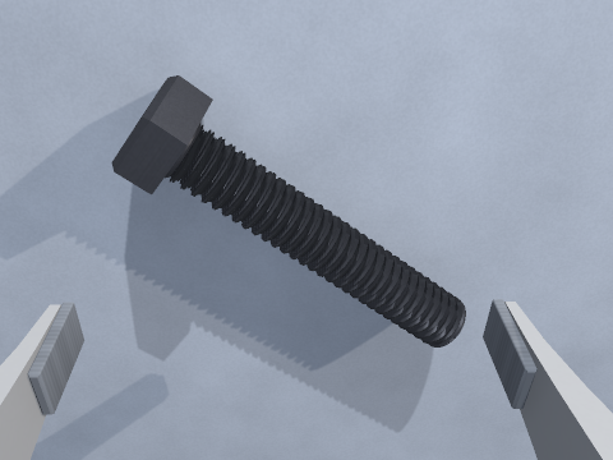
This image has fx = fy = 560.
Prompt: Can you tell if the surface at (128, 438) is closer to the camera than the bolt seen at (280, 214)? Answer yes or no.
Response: no

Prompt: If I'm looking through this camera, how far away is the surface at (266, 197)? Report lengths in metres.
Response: about 0.130 metres

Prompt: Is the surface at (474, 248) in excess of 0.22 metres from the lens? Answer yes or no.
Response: no

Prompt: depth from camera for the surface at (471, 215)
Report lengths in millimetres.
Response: about 155 millimetres

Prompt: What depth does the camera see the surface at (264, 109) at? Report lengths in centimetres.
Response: about 13.8 centimetres

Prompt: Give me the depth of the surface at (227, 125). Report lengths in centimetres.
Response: about 13.9 centimetres

